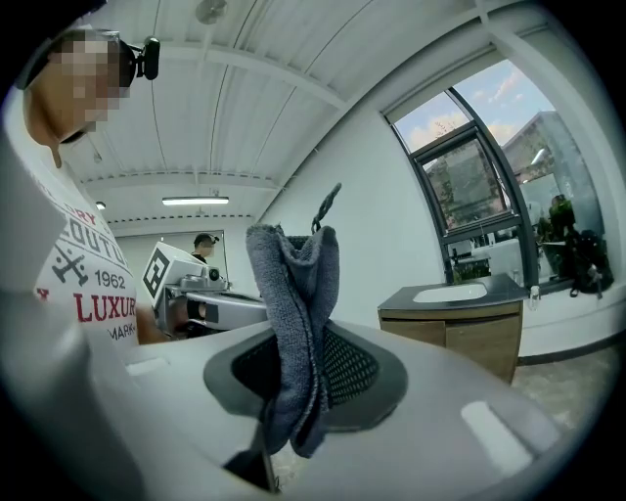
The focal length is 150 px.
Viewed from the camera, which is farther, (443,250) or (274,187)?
(274,187)

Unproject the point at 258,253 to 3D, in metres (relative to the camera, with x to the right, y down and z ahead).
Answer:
(-0.029, 0.003, 0.081)

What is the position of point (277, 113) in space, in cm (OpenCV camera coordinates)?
(-39.9, -161.8, 137.7)

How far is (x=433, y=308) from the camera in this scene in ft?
2.02

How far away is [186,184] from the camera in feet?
6.30

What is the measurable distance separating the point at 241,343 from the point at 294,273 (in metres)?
0.05

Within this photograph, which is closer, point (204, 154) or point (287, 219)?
point (204, 154)

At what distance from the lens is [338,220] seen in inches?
71.52

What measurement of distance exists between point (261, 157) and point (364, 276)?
2.29m

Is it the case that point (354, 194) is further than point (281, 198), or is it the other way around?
point (281, 198)

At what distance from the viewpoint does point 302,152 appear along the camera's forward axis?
1.98m

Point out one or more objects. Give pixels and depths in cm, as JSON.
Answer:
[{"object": "cloth", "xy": [290, 285], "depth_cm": 8.1}]

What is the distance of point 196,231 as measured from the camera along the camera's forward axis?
3.26 meters

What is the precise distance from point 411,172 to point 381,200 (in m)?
0.37

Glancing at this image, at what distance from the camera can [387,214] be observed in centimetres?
129.8

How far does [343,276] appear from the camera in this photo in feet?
5.97

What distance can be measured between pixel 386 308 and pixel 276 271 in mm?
960

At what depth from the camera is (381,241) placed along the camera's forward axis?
137.6cm
